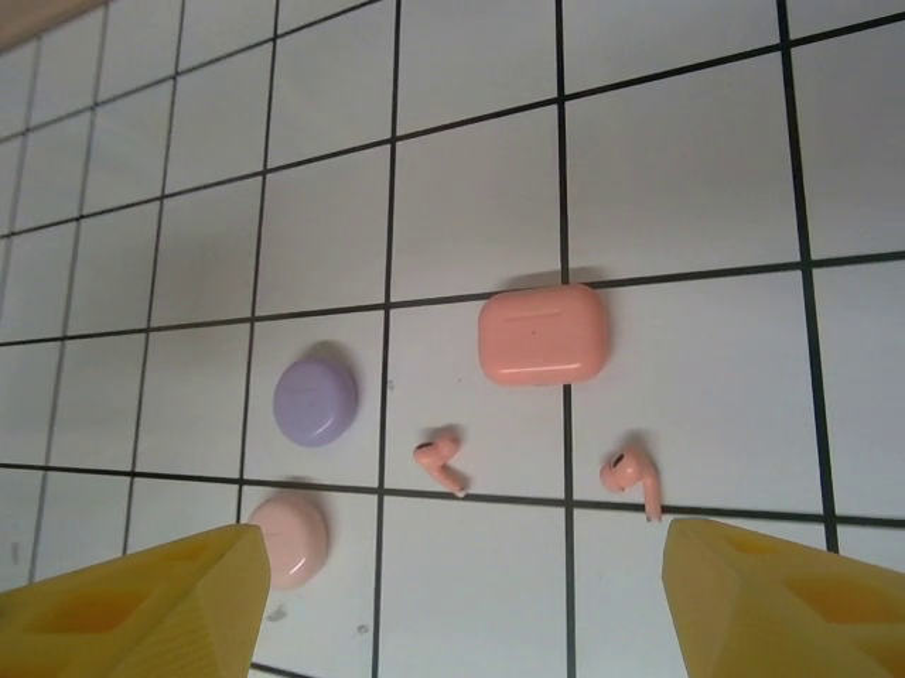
With the closed salmon-pink charging case at pixel <543, 335> as the fixed target, is the round pink disc at pixel <289, 537> moved down or up in the image?
=> Up.
Relative position in the image: is the closed salmon-pink charging case at pixel <543, 335> right or left of the round pink disc at pixel <289, 537>?
=> Right.
Horizontally in the photo, is the path from the closed salmon-pink charging case at pixel <543, 335> to the round purple disc at pixel <314, 400> to the right or to the left?
=> Left.
Looking at the frame, which way is the round pink disc at pixel <289, 537> from the round purple disc at pixel <314, 400>, up or down?
=> Down.
Moving the gripper 200 millimetres ahead, are its fingertips left short of the closed salmon-pink charging case at pixel <543, 335>?
=> No.
